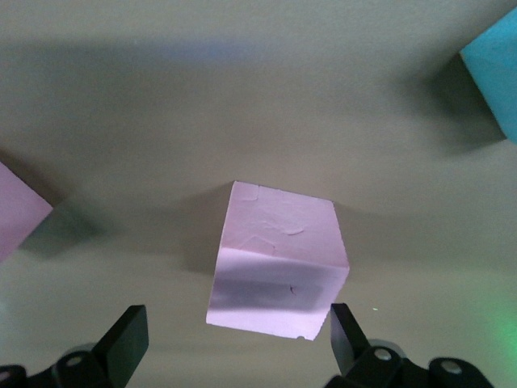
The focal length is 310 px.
<question>I'm trying to aim at the light blue block near x=489, y=56 — tell me the sideways and up/down shift. In inches, please.</question>
<answer>right 4.2 inches; up 4.8 inches</answer>
<question>Before approaching the pink block near x=283, y=264, how far must I move horizontally and vertically to be lined up? In inches, please.</question>
<answer>right 0.8 inches; up 1.2 inches</answer>
